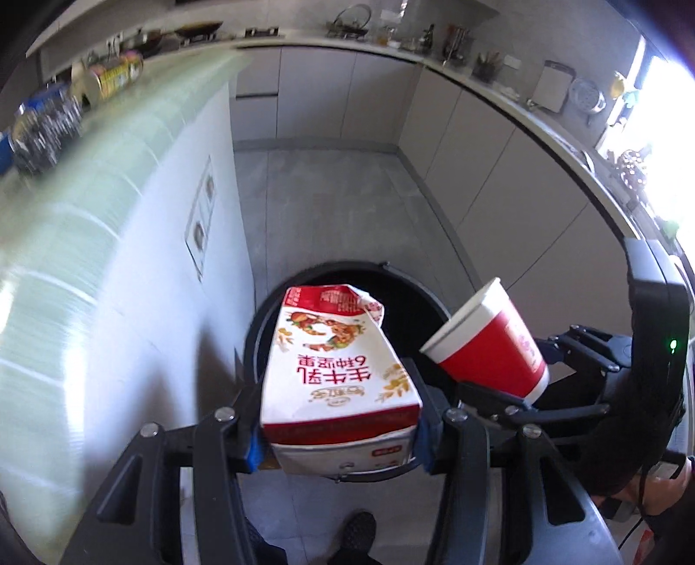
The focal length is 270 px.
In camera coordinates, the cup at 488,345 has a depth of 0.133 metres.
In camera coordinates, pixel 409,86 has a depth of 1.220 metres.
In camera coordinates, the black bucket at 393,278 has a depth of 0.300 metres.
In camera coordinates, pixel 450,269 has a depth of 1.213 metres.
